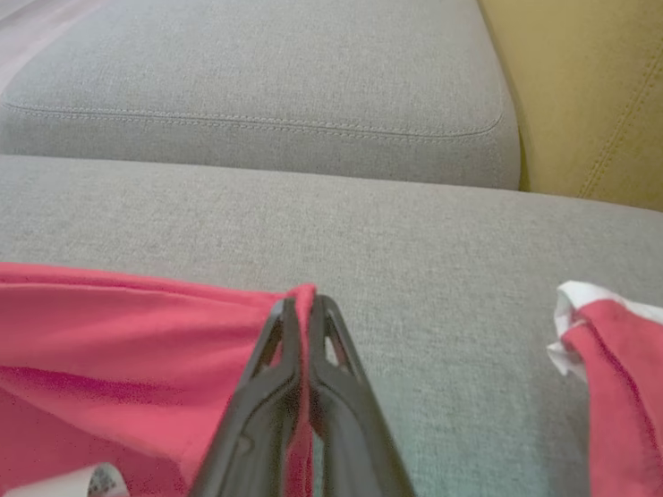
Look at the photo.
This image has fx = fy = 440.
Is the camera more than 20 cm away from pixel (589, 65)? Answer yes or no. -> yes
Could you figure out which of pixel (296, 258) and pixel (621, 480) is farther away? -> pixel (296, 258)
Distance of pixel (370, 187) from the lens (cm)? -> 29.3 cm
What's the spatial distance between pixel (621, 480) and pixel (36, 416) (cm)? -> 16.8 cm
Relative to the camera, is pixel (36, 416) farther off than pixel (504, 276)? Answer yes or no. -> no
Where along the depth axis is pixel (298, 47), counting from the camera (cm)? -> 45.3 cm
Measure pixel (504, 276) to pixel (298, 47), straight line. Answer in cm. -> 33.9 cm
